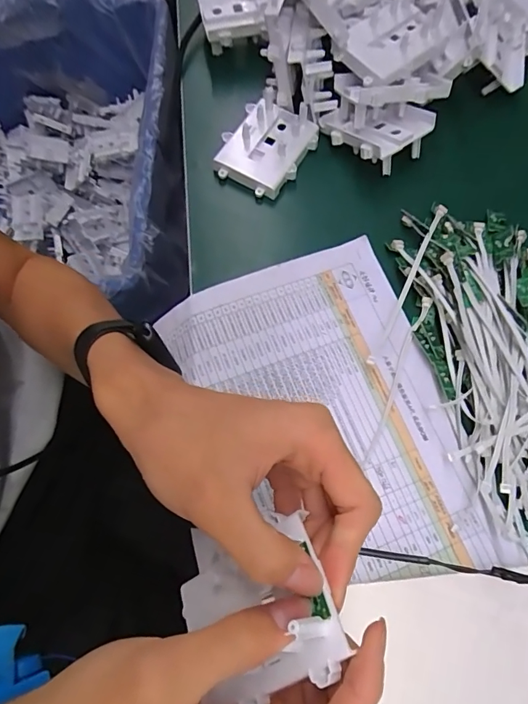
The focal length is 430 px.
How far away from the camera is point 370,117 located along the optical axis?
1.268 ft

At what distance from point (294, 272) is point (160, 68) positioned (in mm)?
492

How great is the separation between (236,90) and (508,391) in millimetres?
358

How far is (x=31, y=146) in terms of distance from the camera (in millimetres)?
805

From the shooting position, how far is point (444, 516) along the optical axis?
0.929ft

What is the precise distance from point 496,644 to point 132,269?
506 mm

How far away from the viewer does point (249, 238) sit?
37.2 centimetres

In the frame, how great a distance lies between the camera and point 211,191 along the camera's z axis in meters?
0.389

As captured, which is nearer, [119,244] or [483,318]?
[483,318]

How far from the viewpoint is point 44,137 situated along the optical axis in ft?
2.725

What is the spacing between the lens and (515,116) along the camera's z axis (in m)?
0.408

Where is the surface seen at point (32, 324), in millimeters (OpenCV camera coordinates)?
(-164, -17, 324)

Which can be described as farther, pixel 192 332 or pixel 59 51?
pixel 59 51

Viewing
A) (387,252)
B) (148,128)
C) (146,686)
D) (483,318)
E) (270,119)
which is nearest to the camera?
(146,686)

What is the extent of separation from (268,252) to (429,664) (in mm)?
314

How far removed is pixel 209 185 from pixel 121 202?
1.646ft

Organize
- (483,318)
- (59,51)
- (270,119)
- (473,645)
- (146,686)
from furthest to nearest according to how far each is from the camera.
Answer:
(59,51) > (270,119) > (483,318) > (473,645) > (146,686)

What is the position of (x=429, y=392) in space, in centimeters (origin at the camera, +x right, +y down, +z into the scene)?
(12.3, 3.1, 31.2)

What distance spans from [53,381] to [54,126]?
606 millimetres

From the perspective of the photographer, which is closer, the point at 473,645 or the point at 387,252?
the point at 473,645

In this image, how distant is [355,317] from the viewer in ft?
1.119

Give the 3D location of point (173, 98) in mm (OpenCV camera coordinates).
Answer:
(-126, -359, 669)

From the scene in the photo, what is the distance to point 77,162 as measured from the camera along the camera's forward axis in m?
0.797
